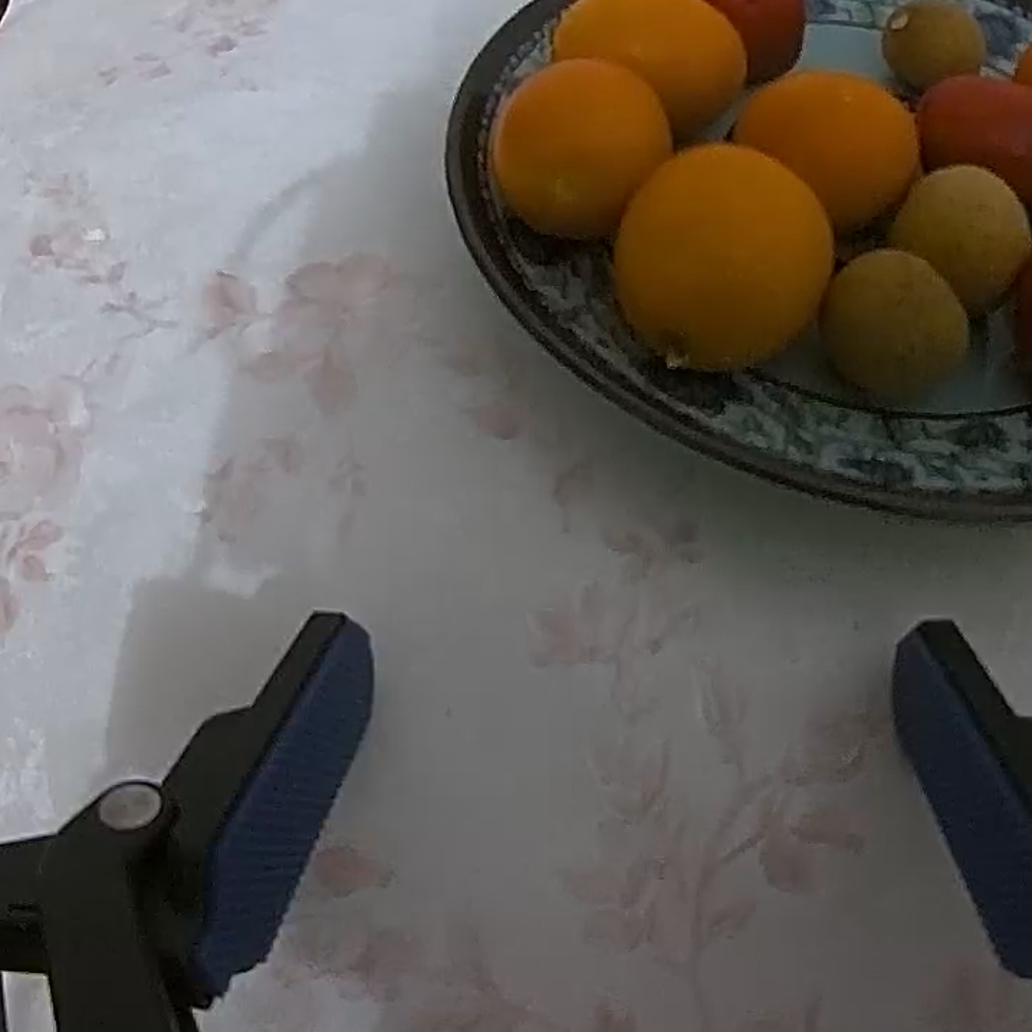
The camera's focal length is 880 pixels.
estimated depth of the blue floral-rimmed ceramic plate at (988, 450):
5 inches
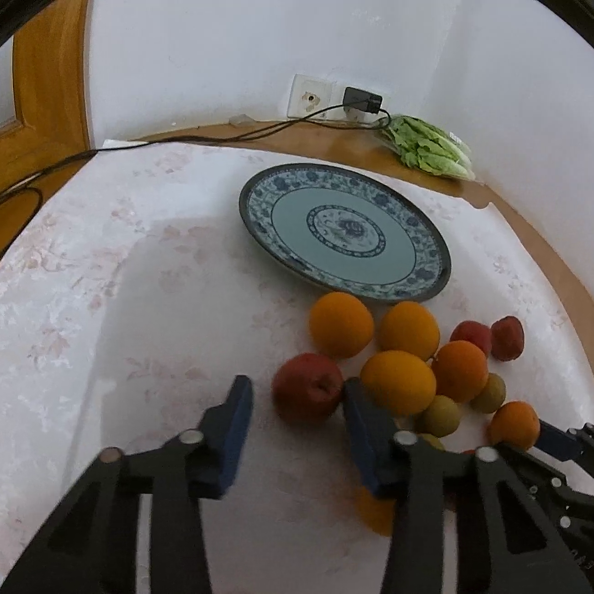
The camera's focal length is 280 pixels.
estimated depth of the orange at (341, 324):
5 inches
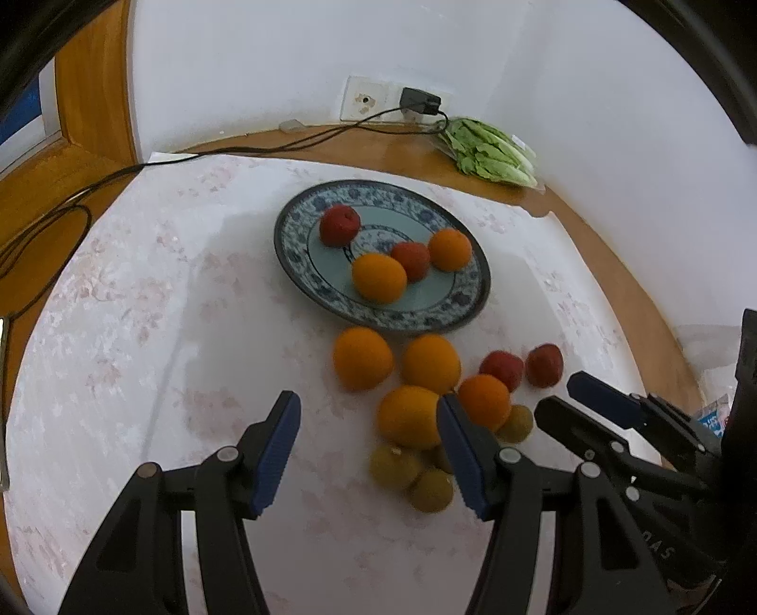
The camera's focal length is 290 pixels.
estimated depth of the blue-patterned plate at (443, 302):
8 inches
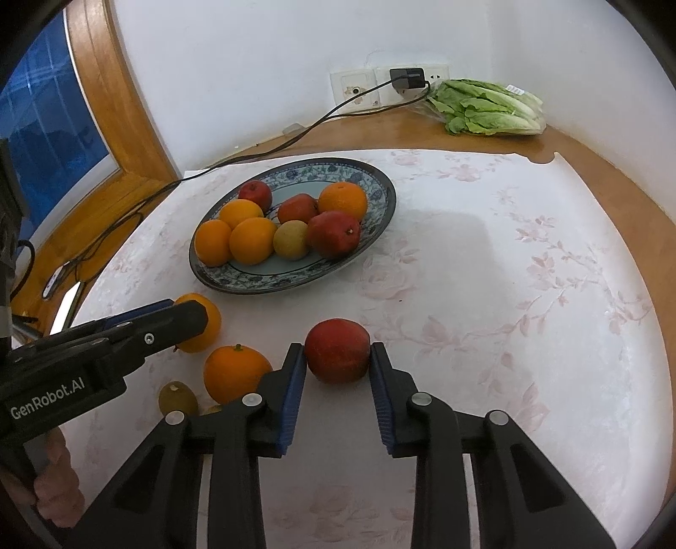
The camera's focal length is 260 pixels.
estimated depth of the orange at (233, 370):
4 inches
